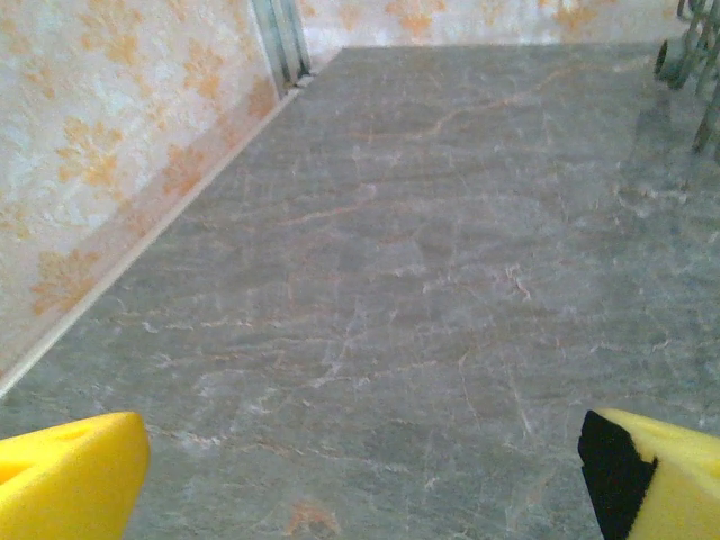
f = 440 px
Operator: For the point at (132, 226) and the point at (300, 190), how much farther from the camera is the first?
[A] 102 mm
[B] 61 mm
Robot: B
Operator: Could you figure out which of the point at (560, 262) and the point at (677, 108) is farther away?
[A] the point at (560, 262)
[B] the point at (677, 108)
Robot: B
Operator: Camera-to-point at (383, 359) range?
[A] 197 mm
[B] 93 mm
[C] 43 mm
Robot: A
